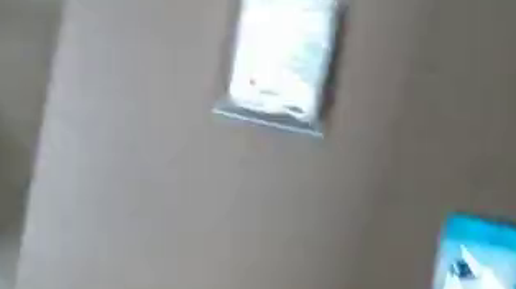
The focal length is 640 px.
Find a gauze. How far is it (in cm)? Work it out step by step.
Position in the image: (283, 56)
Endpoints: (229, 44), (335, 66)
Size in pixels = √((335 - 229)² + (66 - 44)²) = 108 px
Physical size ≈ 9.1 cm
Depth = focal length × physical size / size in pixels = 640 × 9.1 / 108 = 53.9 cm
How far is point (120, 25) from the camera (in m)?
0.540
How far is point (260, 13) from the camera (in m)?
0.516
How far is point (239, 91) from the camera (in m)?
0.528
